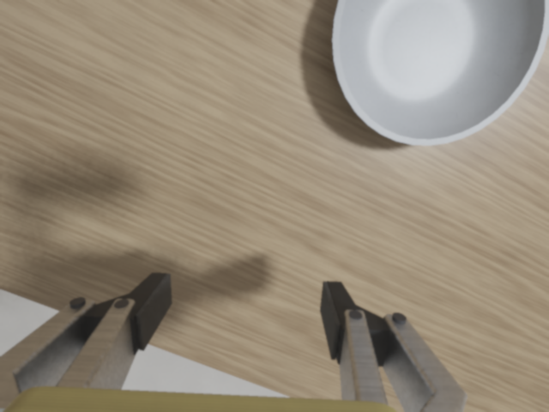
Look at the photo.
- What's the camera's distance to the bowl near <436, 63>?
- 5.7 inches
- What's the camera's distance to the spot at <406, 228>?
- 6.9 inches
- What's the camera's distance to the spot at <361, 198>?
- 6.6 inches
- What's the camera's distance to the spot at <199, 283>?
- 7.2 inches
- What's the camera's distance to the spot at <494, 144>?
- 6.3 inches
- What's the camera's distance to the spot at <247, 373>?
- 8.0 inches
